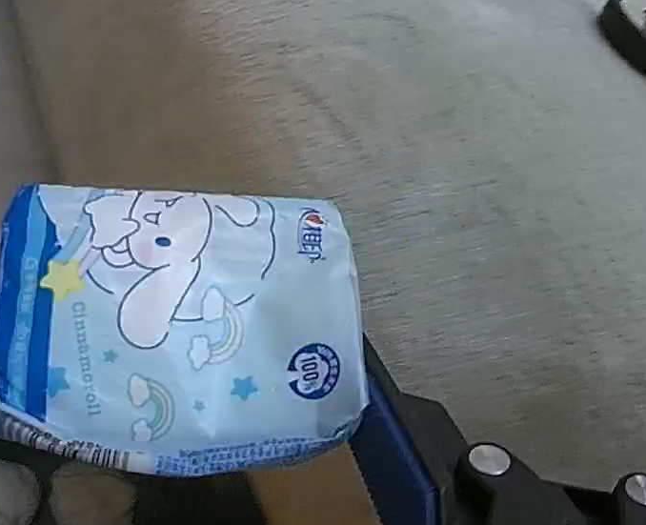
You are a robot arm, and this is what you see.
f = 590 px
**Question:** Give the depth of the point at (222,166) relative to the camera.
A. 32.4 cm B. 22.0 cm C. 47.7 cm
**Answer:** B

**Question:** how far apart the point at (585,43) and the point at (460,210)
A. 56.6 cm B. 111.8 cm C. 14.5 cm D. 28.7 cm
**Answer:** C

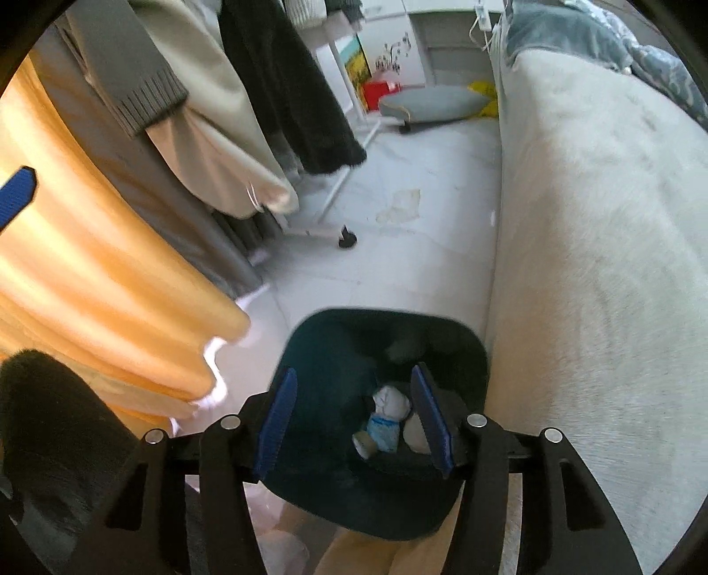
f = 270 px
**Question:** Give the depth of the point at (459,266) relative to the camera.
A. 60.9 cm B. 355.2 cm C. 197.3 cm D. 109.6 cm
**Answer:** A

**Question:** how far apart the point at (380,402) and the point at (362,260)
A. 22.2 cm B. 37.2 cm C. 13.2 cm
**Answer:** B

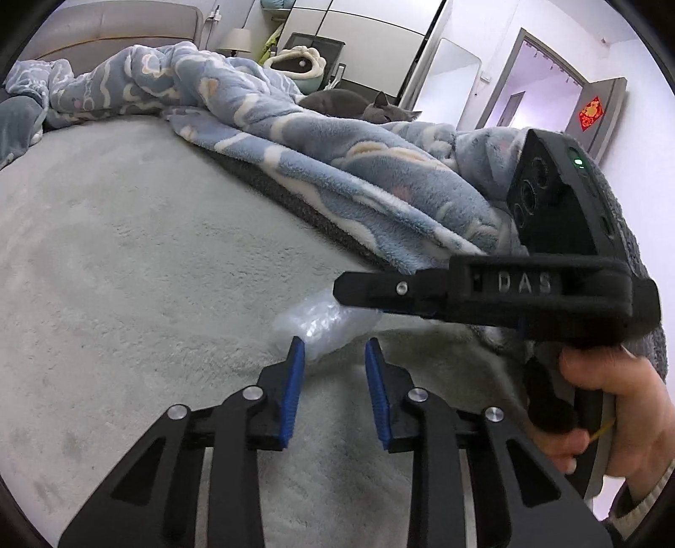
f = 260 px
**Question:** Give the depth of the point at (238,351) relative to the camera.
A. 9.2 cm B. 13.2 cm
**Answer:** B

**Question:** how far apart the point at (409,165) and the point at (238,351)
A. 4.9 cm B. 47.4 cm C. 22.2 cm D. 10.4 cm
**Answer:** C

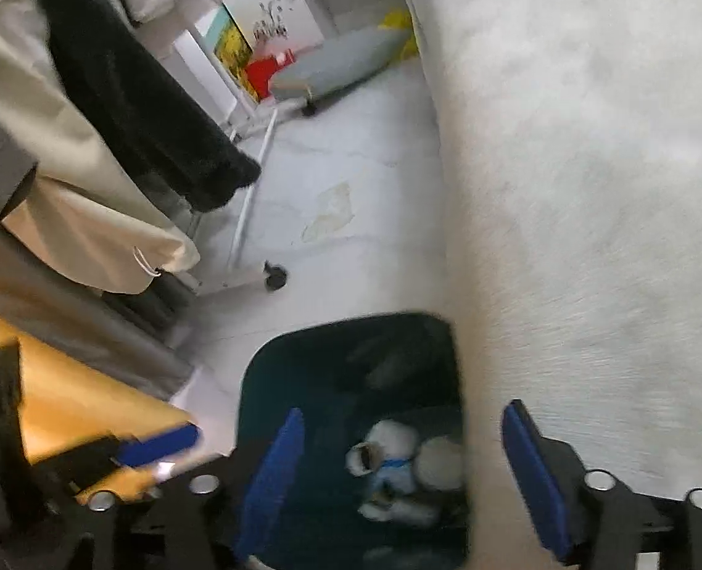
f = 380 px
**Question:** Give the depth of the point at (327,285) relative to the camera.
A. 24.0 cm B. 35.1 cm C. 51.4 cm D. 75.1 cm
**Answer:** D

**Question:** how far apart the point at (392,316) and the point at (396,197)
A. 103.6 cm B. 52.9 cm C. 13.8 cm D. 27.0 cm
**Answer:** B

